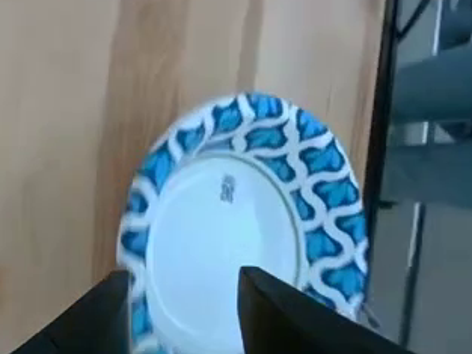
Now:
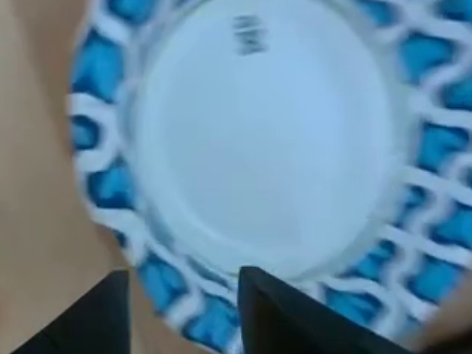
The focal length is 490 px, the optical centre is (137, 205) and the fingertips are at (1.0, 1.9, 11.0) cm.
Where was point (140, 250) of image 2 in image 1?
[139, 291]
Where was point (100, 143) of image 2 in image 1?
[143, 213]
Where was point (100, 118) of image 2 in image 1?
[149, 196]
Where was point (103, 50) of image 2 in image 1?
[165, 159]
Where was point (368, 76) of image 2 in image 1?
[287, 245]
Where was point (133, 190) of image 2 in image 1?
[146, 250]
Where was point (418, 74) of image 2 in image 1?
[316, 257]
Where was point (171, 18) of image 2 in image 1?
[194, 157]
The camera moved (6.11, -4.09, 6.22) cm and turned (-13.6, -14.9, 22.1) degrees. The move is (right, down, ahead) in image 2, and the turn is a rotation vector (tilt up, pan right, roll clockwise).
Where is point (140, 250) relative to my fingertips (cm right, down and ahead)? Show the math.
In image 1: (139, 291)
Lens distortion: small
With the camera's turn undone = (139, 291) rotated by (13.6, 14.9, -22.1) degrees = (277, 145)
Shift in x = 277 - 140 = 137 px
Pixels from centre = 277 - 137 = 140 px
Depth = (focal length * move right - pixels from centre * move ahead) / shift = (490 * 6.11 - 140 * 6.22) / 137 = (2993.9 - 870.8) / 137 = 2123.1 / 137 = 15.5 cm
Right of the camera = (x - centre x) * depth / focal length = (140 - 137) * 15.5 / 490 = 0.1 cm
Down from the camera = (y - centre y) * depth / focal length = (250 - 205) * 15.5 / 490 = 1.4 cm
From the fingertips = (right, down, depth) - fingertips = (0.1, 1.4, 15.5) - (1.0, 1.9, 11.0) = (-0.9, -0.5, 4.5) cm
If I closed now, would that point be between the fingertips? no
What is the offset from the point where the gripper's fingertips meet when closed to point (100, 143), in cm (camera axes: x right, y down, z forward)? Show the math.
In image 1: (143, 213)
Lens distortion: small
With the camera's turn undone = (143, 213) rotated by (13.6, 14.9, -22.1) degrees = (252, 67)
Shift in x = 252 - 100 = 152 px
Pixels from centre = 252 - 137 = 115 px
Depth = (focal length * move right - pixels from centre * move ahead) / shift = (490 * 6.11 - 115 * 6.22) / 152 = (2993.9 - 715.3) / 152 = 2278.6 / 152 = 15.0 cm
Right of the camera = (x - centre x) * depth / focal length = (100 - 137) * 15.0 / 490 = -1.1 cm
Down from the camera = (y - centre y) * depth / focal length = (143 - 205) * 15.0 / 490 = -1.9 cm
From the fingertips = (right, down, depth) - fingertips = (-1.1, -1.9, 15.0) - (1.0, 1.9, 11.0) = (-2.1, -3.8, 4.0) cm
If I closed now, would that point be between the fingertips? no
